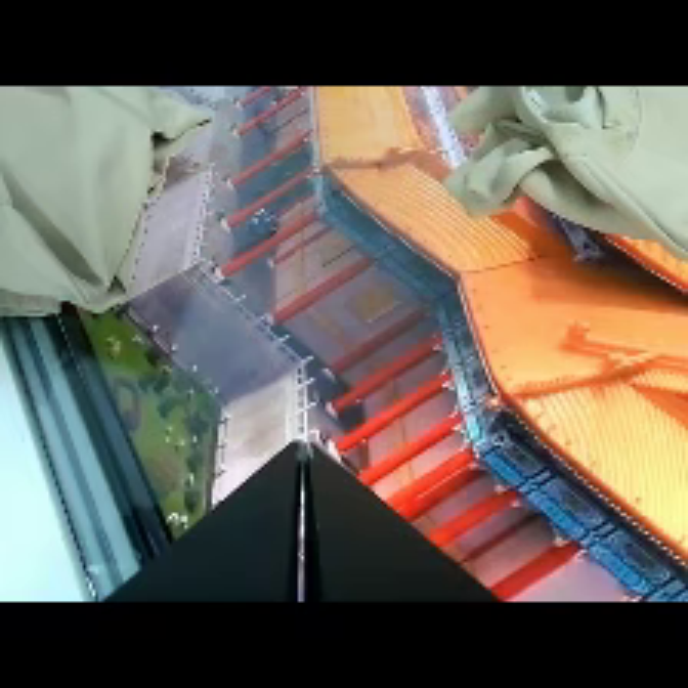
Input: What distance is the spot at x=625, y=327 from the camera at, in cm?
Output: 49.2 centimetres.
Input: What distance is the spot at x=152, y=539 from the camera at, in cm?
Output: 52.4 centimetres.
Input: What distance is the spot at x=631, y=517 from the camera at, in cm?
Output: 42.8 centimetres.
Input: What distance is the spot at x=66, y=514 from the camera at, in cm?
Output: 56.4 centimetres.
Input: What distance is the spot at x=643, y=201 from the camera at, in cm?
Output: 49.3 centimetres.
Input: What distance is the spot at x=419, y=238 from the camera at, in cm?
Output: 59.2 centimetres.
